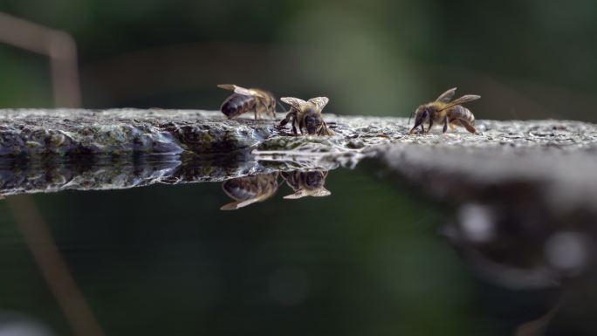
Prompt: Depth ordering question: the bee at (x=446, y=113) in front of the point at (x=498, y=251) relative to the camera? Return a boolean.
Response: False

Prompt: Work out how far the point at (x=190, y=150) is from the camera's viewpoint. A rough figure will do. Reply in plain English.
Response: It's roughly 9 inches from the lens.

Prompt: What depth does the camera see the point at (x=28, y=137) at? A rough figure will do. Reply in plain English.
Response: Somewhere near 9 inches.

Prompt: Depth estimate for the point at (x=29, y=150), please. A rough figure will do. Reply in plain English.
Response: Estimated at 9 inches.

